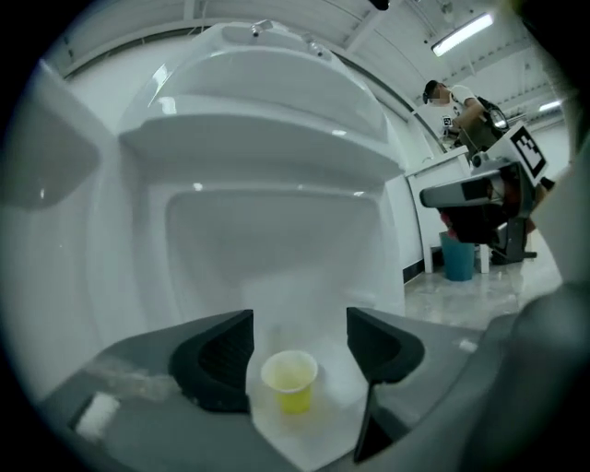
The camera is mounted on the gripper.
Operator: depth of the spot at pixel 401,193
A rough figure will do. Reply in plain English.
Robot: Measured from the camera, the spot at pixel 401,193 is 811 millimetres away.
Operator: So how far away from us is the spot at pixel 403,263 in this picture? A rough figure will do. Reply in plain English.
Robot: Looking through the camera, the spot at pixel 403,263 is about 731 millimetres away.
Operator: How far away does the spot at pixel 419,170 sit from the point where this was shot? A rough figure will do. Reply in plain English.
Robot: The camera sees the spot at pixel 419,170 at a depth of 768 millimetres.
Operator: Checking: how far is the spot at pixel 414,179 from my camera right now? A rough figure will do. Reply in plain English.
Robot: The spot at pixel 414,179 has a depth from the camera of 820 millimetres.
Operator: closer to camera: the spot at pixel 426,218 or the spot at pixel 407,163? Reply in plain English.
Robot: In the comparison between the spot at pixel 426,218 and the spot at pixel 407,163, the closer to the camera is the spot at pixel 426,218.
